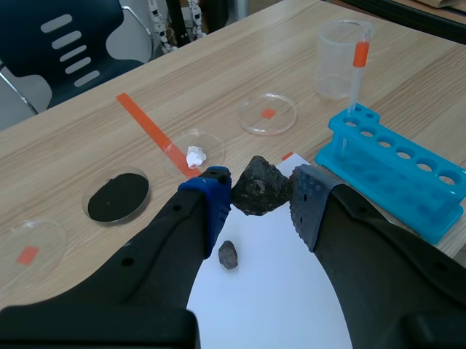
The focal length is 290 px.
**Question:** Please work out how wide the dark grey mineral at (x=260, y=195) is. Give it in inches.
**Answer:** 1.0 inches

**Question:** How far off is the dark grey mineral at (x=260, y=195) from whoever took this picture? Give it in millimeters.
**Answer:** 140 millimeters

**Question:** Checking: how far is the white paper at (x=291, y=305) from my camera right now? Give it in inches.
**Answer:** 10.8 inches

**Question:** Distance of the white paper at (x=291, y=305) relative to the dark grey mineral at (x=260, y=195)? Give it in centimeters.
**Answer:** 18.0 centimeters

